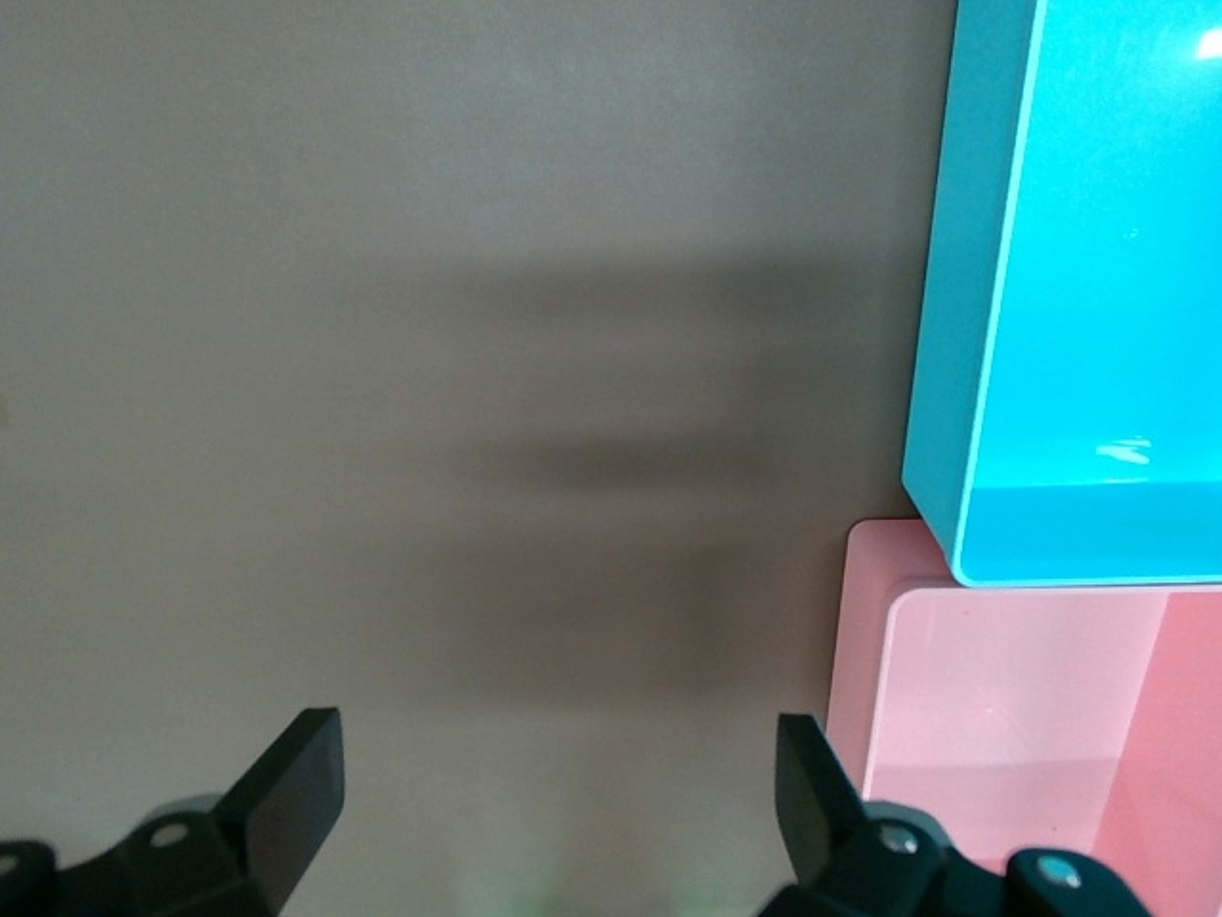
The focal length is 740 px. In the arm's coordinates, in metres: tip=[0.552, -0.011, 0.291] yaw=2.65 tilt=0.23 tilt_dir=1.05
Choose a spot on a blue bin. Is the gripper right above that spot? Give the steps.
Blue bin: pixel (1062, 459)
Spot straight below the gripper: (595, 396)
Error right in the image ≈ 0.289 m
Error up in the image ≈ -0.044 m
Image right, in the arm's axes = (cos(yaw), sin(yaw)) = (cos(2.65), sin(2.65)) = (-0.882, 0.472)
Image up, in the arm's axes = (-sin(yaw), cos(yaw)) = (-0.472, -0.882)
Move = error right × image right + error up × image up = 0.289 × (-0.882, 0.472) + (-0.044) × (-0.472, -0.882) = (-0.234, 0.175) m
Target = tip + move = (0.552, -0.011) + (-0.234, 0.175) = (0.318, 0.164) m
Length of the move = √((-0.234)² + 0.175²) = 0.292 m
Lined up (within 0.02 m)? 0.292 ≥ 0.02, so no
